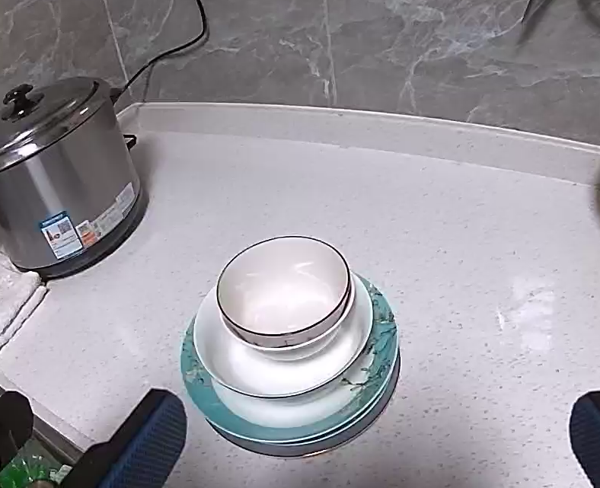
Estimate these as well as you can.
The 3D distance between the white deep plate at x=269, y=369 and the steel pot at x=52, y=175 comes to 14.8 inches.
The difference in camera distance, the white speckled worktop at x=497, y=266 minus the white deep plate at x=269, y=369, is 3.8 inches.
From the lens, the steel pot at x=52, y=175 is about 21.1 inches away.
Measured from the camera, the white bowl at x=285, y=295 is 16.8 inches away.
The distance from the camera to the teal plate at x=375, y=381 comes out to 15.1 inches.
Seen from the camera, point x=189, y=173 lies at a depth of 30.6 inches.
By my estimate, point x=20, y=315 is 22.4 inches from the camera.
